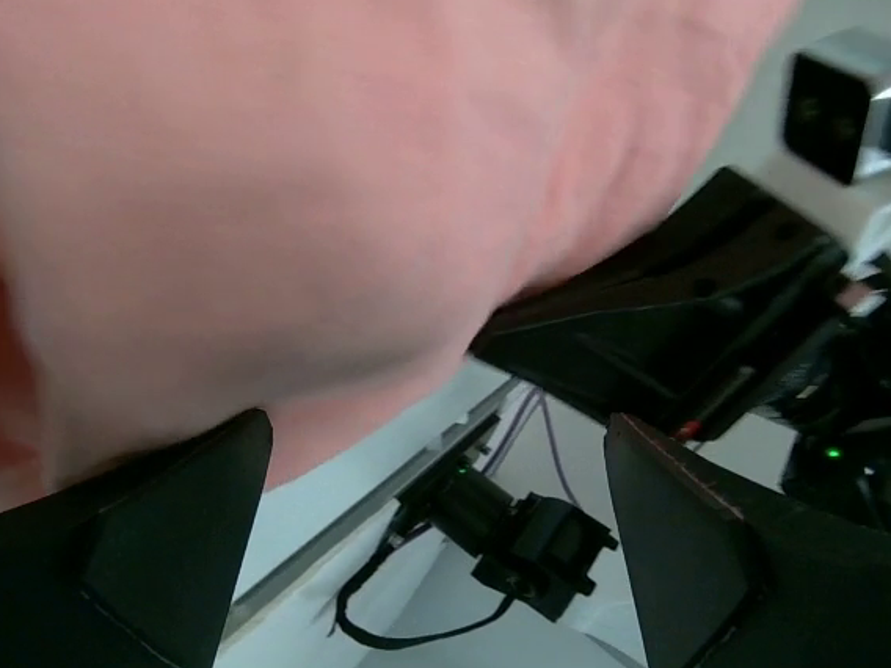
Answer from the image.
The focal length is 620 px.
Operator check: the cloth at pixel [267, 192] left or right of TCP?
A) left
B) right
A

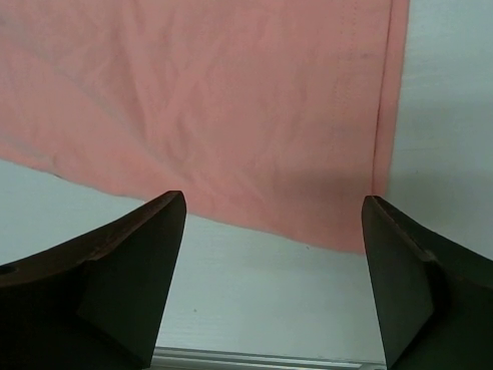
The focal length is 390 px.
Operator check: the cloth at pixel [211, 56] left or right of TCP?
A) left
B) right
A

